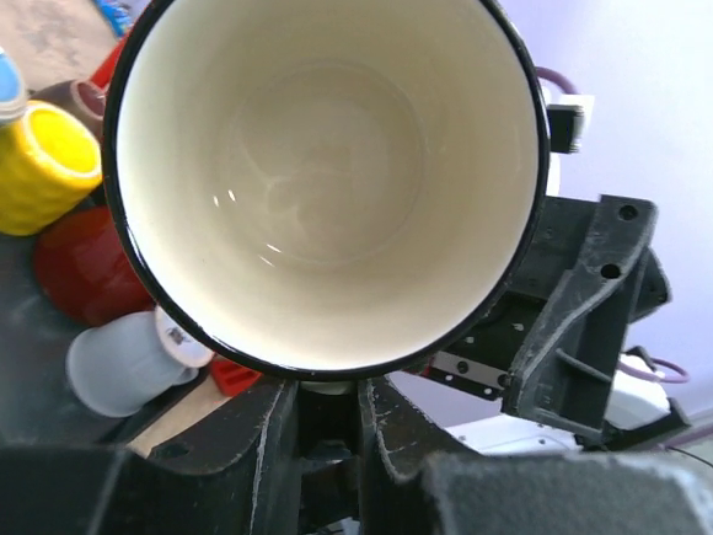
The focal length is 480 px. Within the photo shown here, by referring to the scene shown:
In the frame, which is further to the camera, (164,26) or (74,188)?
(74,188)

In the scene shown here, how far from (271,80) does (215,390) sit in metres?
0.478

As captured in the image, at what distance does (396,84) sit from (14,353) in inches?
14.98

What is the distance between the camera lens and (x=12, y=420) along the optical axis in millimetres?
341

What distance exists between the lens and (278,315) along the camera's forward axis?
124 mm

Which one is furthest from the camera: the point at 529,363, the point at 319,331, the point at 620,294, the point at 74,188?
the point at 74,188

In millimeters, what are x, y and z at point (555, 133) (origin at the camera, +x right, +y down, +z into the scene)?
(102, -69, 247)

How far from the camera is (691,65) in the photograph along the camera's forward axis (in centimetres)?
63.6

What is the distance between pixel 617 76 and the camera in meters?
0.660

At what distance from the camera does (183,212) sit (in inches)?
4.76

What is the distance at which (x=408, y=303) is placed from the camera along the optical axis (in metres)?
0.124

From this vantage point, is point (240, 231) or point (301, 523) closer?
point (240, 231)

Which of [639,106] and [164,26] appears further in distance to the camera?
[639,106]

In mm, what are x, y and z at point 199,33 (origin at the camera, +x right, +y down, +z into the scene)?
(-35, -53, 108)

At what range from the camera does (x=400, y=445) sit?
2.97 inches

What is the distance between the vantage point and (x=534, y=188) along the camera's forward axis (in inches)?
4.23

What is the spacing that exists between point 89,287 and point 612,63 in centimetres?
70.2

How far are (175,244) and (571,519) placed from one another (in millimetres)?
105

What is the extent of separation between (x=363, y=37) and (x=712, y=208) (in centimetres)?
73.5

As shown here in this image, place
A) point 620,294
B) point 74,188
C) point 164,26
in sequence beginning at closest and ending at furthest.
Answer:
point 164,26 < point 620,294 < point 74,188

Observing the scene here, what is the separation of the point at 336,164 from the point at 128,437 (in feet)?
1.175

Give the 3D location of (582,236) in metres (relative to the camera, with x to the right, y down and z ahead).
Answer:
(0.101, -0.014, 0.213)

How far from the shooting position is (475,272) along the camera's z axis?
0.115 metres
